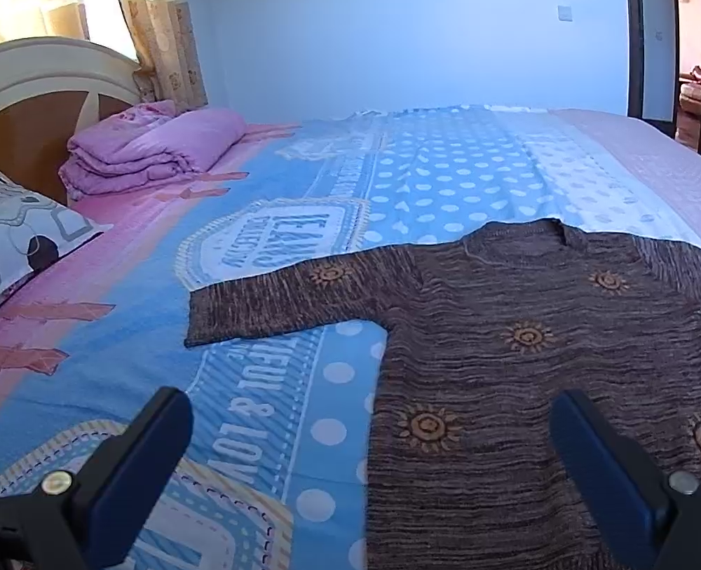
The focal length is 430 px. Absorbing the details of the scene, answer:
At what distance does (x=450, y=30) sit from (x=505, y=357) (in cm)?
223.8

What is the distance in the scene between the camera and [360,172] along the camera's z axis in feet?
3.084

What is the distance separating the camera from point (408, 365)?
425 millimetres

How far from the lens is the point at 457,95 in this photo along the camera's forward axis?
7.323 feet

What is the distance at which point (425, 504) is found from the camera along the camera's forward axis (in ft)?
0.991

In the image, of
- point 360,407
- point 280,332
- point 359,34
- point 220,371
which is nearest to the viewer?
point 360,407

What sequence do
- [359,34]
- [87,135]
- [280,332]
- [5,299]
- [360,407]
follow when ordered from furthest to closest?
[359,34]
[87,135]
[5,299]
[280,332]
[360,407]

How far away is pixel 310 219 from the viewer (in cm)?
74.3

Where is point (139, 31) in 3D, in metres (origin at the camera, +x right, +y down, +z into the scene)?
(-0.824, -0.959, 1.287)

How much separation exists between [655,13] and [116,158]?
14.888ft

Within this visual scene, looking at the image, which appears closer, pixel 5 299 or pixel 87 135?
pixel 5 299

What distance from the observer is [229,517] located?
0.299 m

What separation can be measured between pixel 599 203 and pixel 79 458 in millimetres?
850

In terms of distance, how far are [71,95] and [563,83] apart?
2451 millimetres

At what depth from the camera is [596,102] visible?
82.84 inches

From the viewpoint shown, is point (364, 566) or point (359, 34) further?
point (359, 34)

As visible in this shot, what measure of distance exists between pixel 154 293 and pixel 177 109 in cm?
132.3

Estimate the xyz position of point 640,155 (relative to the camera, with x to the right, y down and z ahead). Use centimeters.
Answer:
(75.3, -33.0, 89.2)

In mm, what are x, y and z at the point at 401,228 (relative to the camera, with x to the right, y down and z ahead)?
(81, -90, 682)

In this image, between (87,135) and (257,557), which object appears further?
(87,135)

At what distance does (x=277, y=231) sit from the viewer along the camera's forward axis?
72.4 centimetres

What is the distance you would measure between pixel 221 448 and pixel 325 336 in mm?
180

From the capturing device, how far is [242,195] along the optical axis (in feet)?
2.956
